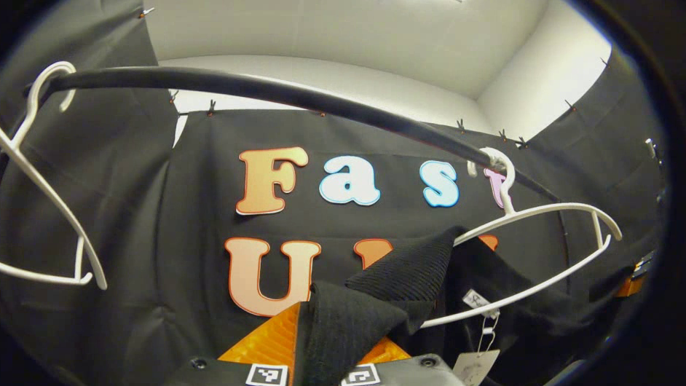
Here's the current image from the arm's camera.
camera-to-black rail @ column 286, row 92 distance	5 inches
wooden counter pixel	not visible
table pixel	not in the image
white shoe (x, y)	not in frame
